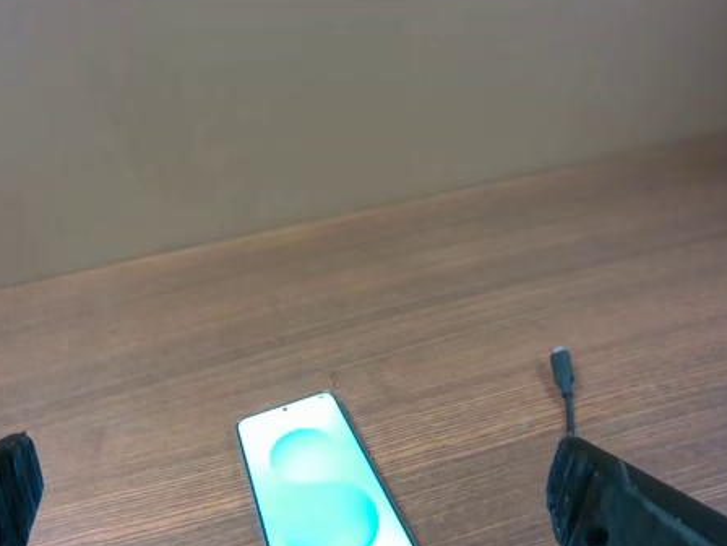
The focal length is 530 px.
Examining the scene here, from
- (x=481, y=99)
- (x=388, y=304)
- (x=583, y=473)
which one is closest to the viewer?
(x=583, y=473)

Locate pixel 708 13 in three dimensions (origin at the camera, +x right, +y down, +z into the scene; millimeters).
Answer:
(412, -312, 683)

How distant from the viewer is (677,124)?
74.5cm

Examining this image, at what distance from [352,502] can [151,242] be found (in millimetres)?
418

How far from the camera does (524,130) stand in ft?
2.219

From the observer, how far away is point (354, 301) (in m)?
0.470

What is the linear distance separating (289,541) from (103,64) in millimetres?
464

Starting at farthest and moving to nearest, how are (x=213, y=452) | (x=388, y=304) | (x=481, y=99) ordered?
(x=481, y=99) > (x=388, y=304) > (x=213, y=452)

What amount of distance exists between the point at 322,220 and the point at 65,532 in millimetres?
427

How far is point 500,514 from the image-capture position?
0.281m

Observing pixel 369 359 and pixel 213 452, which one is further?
pixel 369 359

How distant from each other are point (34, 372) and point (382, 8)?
487 mm

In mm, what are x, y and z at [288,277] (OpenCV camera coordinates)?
(-76, 4, 519)

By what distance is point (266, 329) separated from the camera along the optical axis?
0.442m

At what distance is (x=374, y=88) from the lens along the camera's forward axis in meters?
0.591

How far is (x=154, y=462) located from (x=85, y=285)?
0.979ft

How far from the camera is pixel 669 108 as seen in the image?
729 mm

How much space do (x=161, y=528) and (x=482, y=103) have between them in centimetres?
55.7

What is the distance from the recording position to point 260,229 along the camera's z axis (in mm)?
622

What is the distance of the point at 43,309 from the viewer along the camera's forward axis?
50.4 cm

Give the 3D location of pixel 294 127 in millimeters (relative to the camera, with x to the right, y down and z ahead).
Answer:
(-78, -161, 581)

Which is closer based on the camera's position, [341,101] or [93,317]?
[93,317]

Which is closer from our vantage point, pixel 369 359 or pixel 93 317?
pixel 369 359
